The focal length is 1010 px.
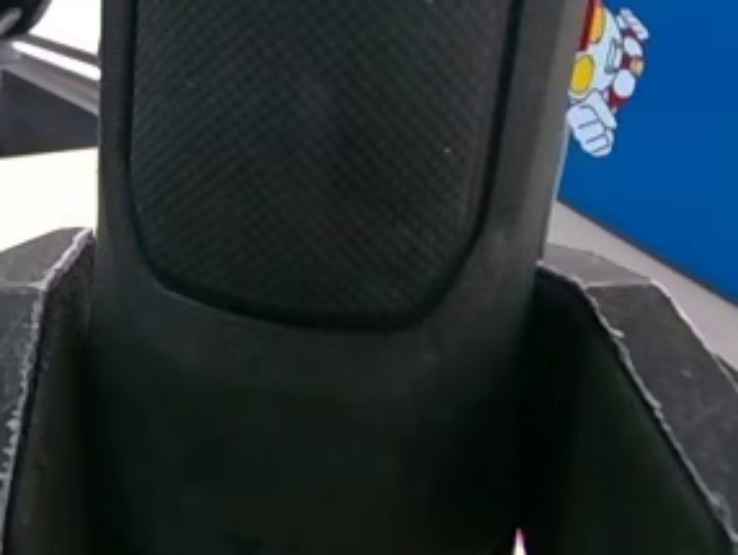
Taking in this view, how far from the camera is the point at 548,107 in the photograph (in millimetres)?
67

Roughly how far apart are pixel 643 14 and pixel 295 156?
0.608 m

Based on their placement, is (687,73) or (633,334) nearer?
(633,334)

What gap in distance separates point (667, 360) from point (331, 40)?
31mm

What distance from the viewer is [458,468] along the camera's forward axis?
7.8cm

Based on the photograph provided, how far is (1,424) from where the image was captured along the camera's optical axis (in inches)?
2.43

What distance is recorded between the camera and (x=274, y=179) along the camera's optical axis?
6.4 centimetres

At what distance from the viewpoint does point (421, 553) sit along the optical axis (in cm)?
7.9

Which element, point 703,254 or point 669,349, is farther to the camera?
point 703,254

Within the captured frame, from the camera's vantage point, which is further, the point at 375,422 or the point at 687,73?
the point at 687,73

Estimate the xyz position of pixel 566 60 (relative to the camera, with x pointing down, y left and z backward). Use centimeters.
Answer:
(-1.4, -1.3, -6.7)

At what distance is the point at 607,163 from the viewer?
656mm

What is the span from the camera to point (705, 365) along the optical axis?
7.2 centimetres

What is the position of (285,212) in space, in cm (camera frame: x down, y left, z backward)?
(-0.4, 0.5, -6.5)

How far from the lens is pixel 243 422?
72mm

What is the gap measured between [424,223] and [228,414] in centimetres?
1.9

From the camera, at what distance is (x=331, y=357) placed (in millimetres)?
70

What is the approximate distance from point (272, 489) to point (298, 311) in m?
0.014

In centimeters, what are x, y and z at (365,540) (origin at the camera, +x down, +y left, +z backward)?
(1.9, 0.1, -7.7)
